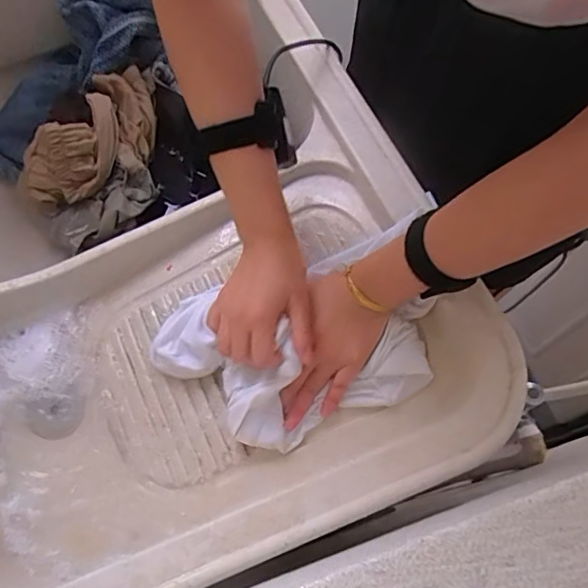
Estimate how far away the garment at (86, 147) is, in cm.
67.5
